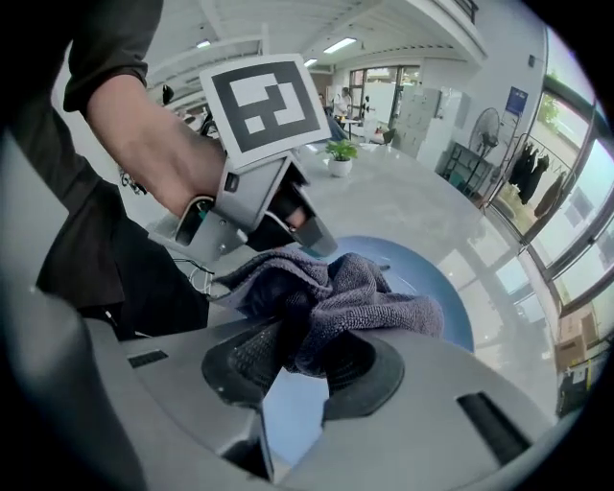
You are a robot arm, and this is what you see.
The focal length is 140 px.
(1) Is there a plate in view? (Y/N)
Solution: Y.
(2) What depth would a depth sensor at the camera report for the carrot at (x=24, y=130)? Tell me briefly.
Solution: I don't see a carrot.
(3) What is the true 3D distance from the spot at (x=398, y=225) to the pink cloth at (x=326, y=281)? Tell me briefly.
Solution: There isn't a pink cloth in this view.
